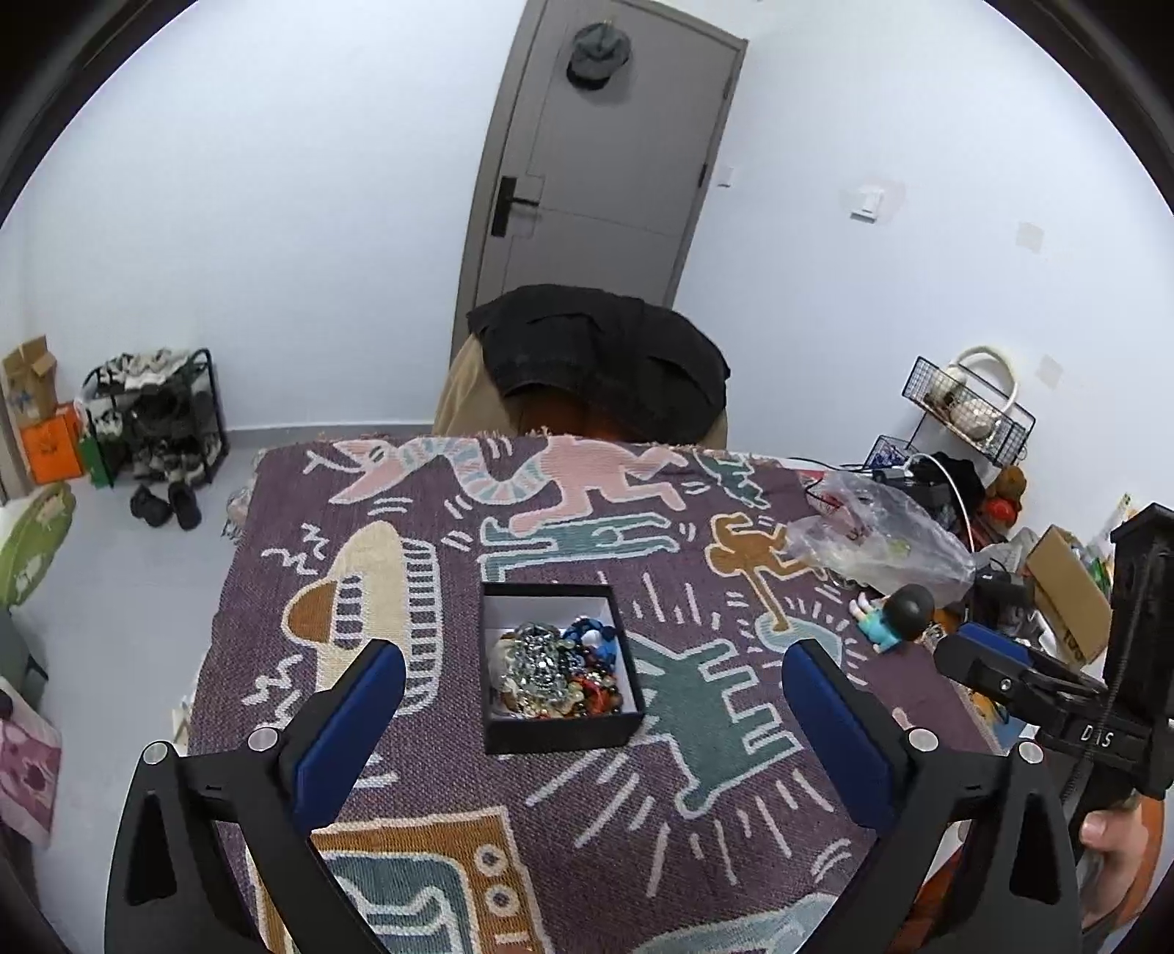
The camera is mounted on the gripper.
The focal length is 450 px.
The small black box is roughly 11.0 cm across.
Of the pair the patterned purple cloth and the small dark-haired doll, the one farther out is the small dark-haired doll.
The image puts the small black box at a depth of 25.6 cm.
